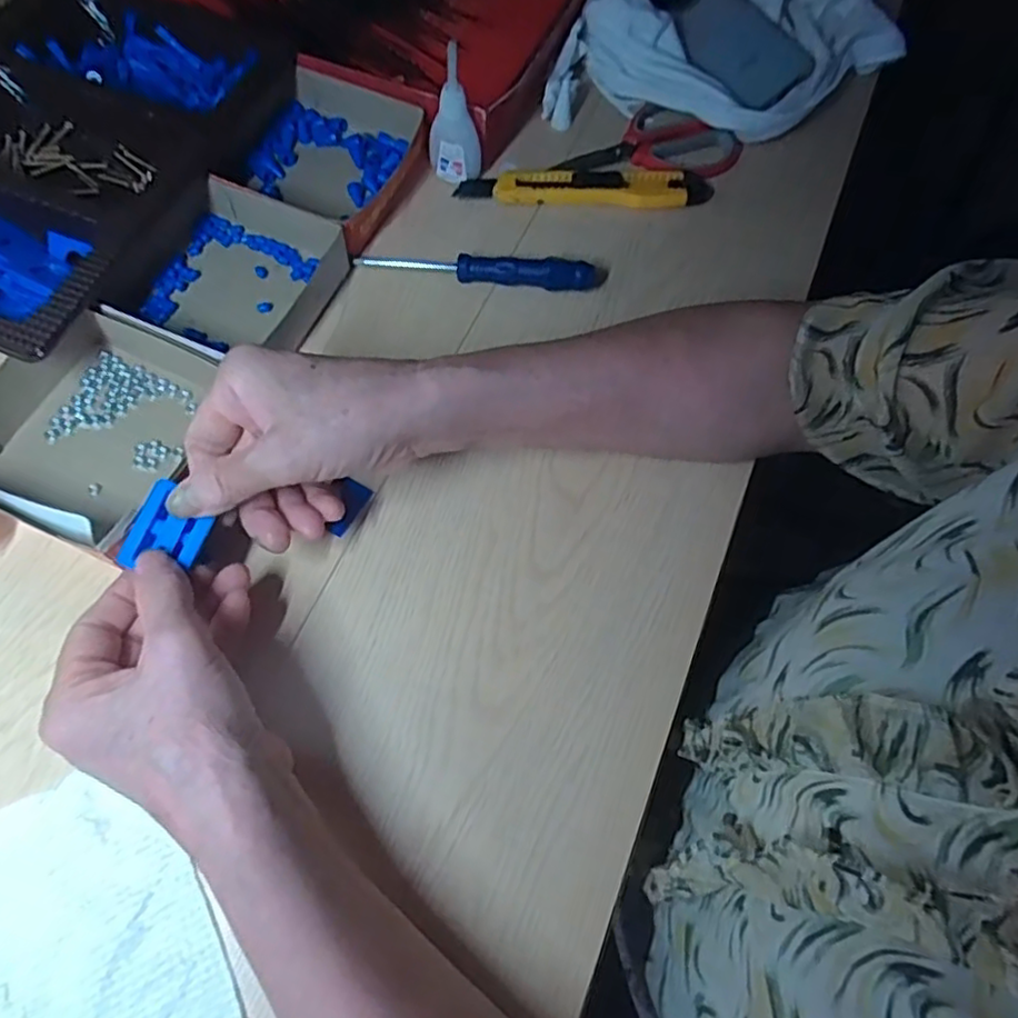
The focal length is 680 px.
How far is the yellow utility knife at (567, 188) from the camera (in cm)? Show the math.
Opposite edges: (461, 183), (712, 191)
Physical size across the line of sight ≈ 17.9 cm
Apparent size = √((712 − 461)² + (191 − 183)²) = 251 px
Distance = focal length × physical size / apparent size = 680 × 17.9 / 251 = 48.5 cm
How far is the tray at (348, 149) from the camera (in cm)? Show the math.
Opposite edges: (423, 111), (349, 254)
Physical size across the line of sight ≈ 11.0 cm
Apparent size = √((423 − 349)² + (254 − 111)²) = 161 px
Distance = focal length × physical size / apparent size = 680 × 11.0 / 161 = 46.5 cm
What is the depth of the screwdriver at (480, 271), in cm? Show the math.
Opposite edges: (355, 264), (607, 273)
Physical size across the line of sight ≈ 16.3 cm
Apparent size = √((607 − 355)² + (273 − 264)²) = 252 px
Distance = focal length × physical size / apparent size = 680 × 16.3 / 252 = 44.0 cm
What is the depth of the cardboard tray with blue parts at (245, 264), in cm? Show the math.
Opposite edges: (182, 249), (326, 306)
Physical size across the line of sight ≈ 9.7 cm
Apparent size = √((326 − 182)² + (306 − 249)²) = 155 px
Distance = focal length × physical size / apparent size = 680 × 9.7 / 155 = 42.6 cm
